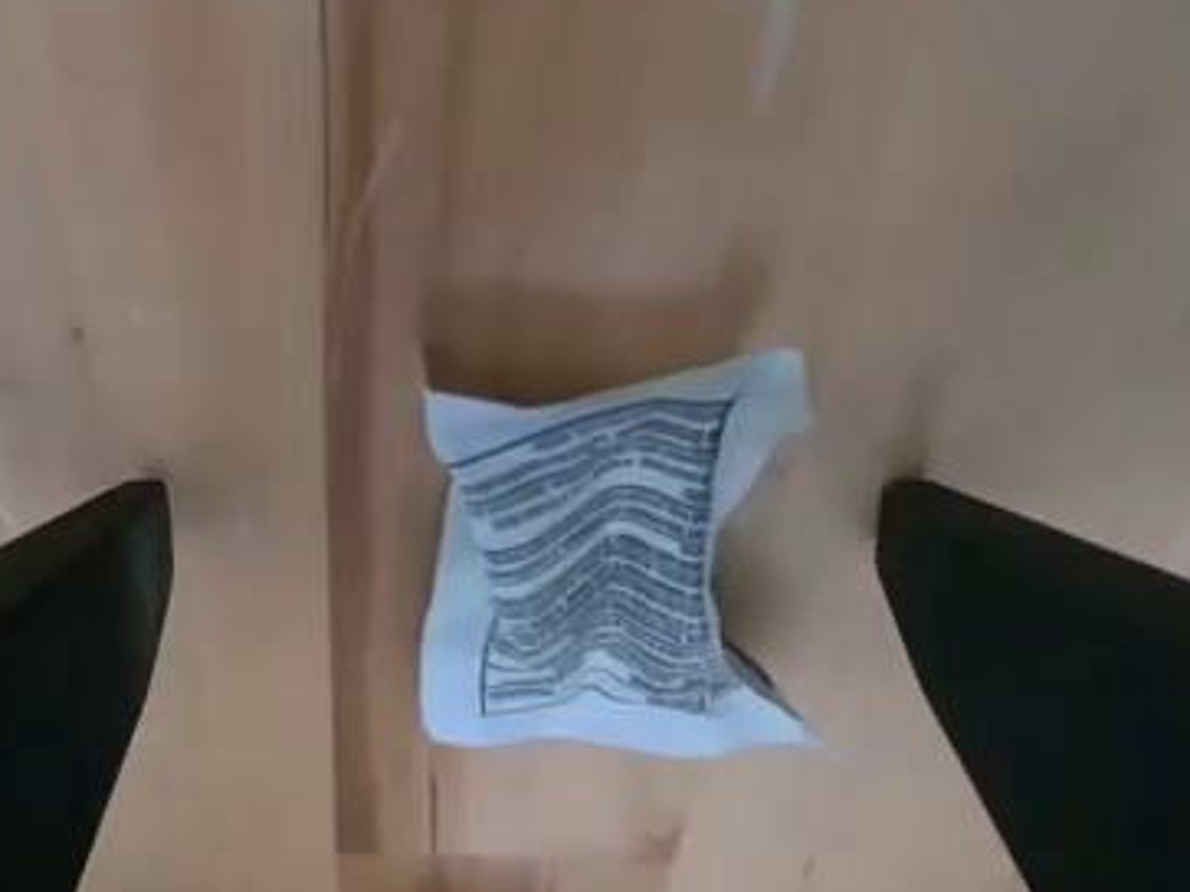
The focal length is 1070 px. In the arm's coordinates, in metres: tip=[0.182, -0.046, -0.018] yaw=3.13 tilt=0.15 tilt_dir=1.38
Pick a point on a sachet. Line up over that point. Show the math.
Sachet: pixel (598, 555)
Where the gripper would land: (543, 535)
Error right in the image ≈ 0.005 m
Error up in the image ≈ 0.002 m
Image right, in the arm's axes = (cos(yaw), sin(yaw)) = (cos(3.13), sin(3.13)) = (-1.000, 0.012)
Image up, in the arm's axes = (-sin(yaw), cos(yaw)) = (-0.012, -1.000)
Move = error right * image right + error up * image up = 0.005 * (-1.000, 0.012) + 0.002 * (-0.012, -1.000) = (-0.005, -0.002) m
Target = tip + move = (0.182, -0.046) + (-0.005, -0.002) = (0.177, -0.048) m
Distance to move = sqrt((-0.005)^2 + (-0.002)^2) = 0.005 m
Lined up to begin with (within 0.02 m)? 0.005 < 0.02, so yes
